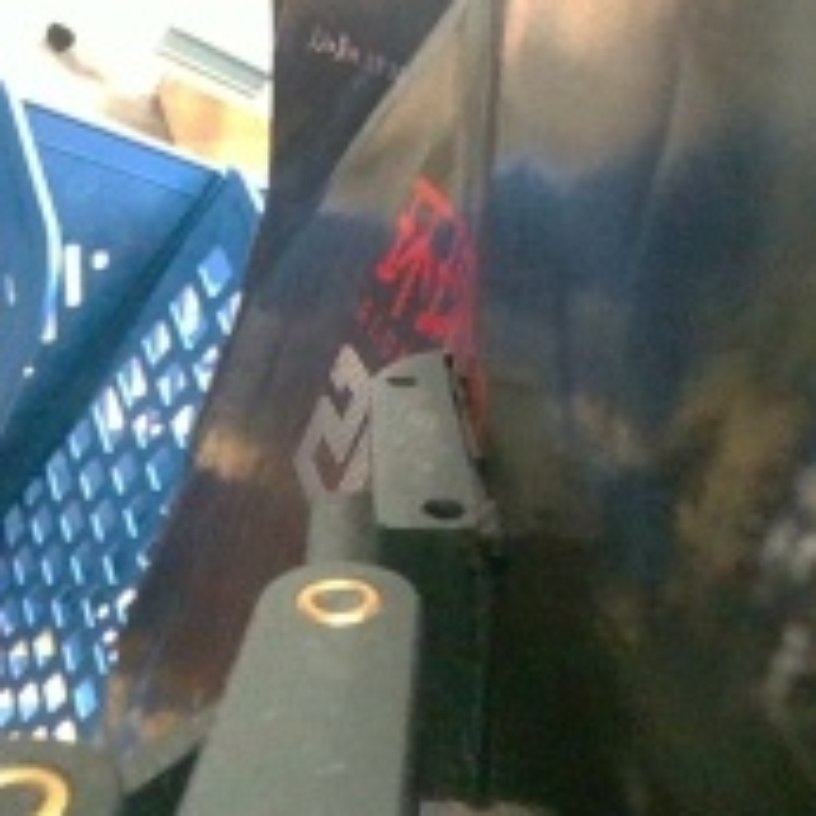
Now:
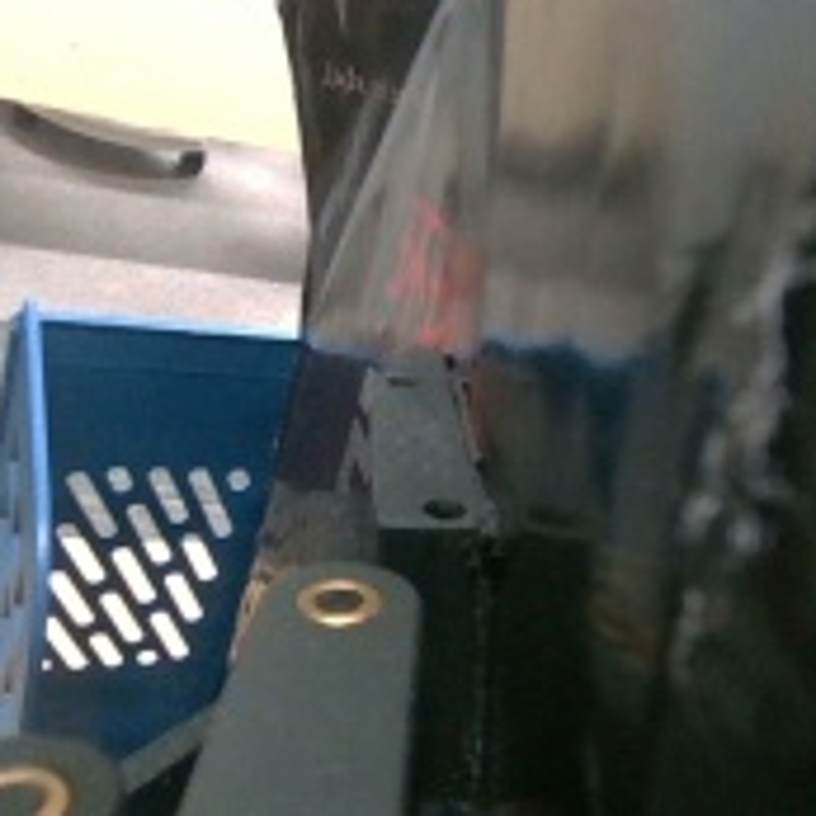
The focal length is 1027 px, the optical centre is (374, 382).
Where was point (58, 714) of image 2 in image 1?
out of view
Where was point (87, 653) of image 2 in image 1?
out of view
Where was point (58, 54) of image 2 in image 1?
out of view
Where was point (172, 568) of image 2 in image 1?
out of view
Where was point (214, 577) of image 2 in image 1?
out of view
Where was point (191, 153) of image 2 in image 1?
out of view
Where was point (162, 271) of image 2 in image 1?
out of view
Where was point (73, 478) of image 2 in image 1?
out of view
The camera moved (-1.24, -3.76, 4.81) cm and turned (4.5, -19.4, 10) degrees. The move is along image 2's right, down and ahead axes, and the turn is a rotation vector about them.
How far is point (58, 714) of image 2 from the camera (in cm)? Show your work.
Match in image 1: out of view, so can't triangulate
Depth ≈ 32.4 cm
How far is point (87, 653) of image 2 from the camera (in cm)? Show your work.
Match in image 1: out of view, so can't triangulate
Depth ≈ 30.8 cm
